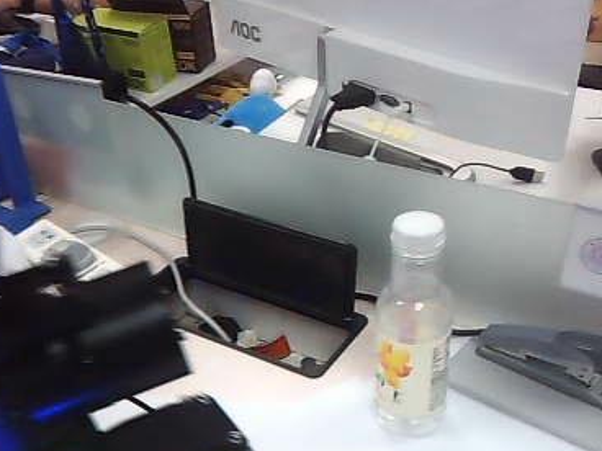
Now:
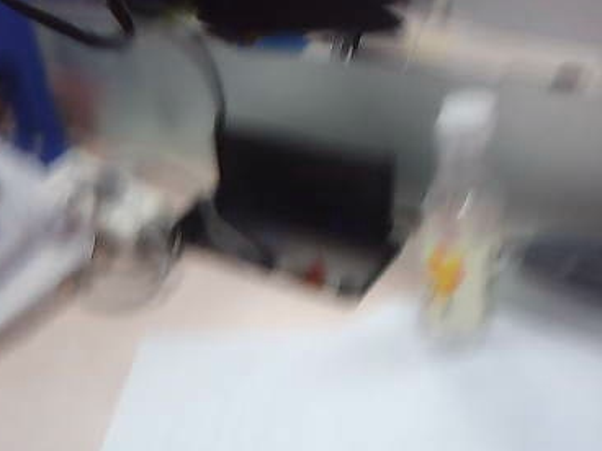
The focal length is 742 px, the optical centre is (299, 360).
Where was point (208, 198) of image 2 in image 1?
[175, 272]
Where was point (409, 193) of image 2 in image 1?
[370, 281]
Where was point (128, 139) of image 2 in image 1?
[98, 206]
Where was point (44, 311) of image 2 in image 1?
hidden
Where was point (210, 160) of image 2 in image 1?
[180, 235]
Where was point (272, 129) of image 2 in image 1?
[240, 208]
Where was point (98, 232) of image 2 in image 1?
hidden
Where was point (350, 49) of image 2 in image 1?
[317, 139]
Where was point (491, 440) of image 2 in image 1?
out of view
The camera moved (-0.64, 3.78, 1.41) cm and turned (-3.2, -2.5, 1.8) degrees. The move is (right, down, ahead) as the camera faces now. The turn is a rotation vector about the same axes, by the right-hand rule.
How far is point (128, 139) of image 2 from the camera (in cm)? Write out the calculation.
Same point in image 1: (98, 206)
Lens distortion: small
Without the rotation = (98, 206) rotated by (3.2, 2.5, -1.8) degrees = (125, 170)
Shift in y = 170 - 139 = 31 px
Pixels from centre = 170 - 360 = -190 px
Depth = (focal length × move down - pixels from centre × move ahead) / shift = (742 × 3.78 - (-190) × 1.41) / 31 = (2804.76 - (-267.9)) / 31 = 3072.66 / 31 = 99.1 cm
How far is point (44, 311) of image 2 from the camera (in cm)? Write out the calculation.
Same point in image 1: hidden, so can't triangulate
Depth ≈ 77.8 cm
